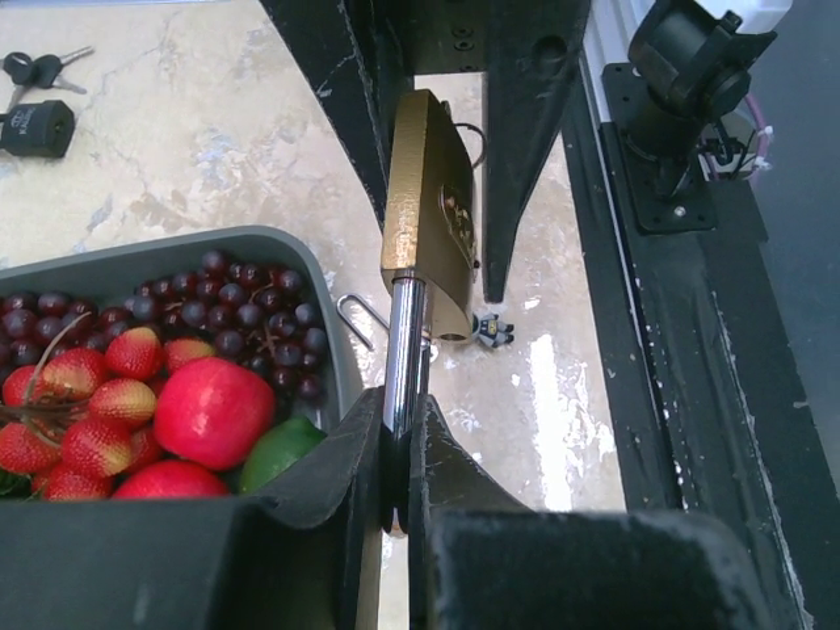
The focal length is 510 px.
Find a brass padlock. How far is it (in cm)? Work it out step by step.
Position in the image: (429, 235)
Endpoints: (427, 91), (427, 326)
Size in pixels = 326 − 91 = 235 px
Actual size ≈ 6.1 cm
Distance = focal length × actual size / size in pixels = 510 × 6.1 / 235 = 13.2 cm
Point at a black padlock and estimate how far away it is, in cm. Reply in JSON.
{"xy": [36, 130], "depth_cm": 47.8}
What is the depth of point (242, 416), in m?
0.335
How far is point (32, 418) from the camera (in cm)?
29.4
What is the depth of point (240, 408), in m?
0.335
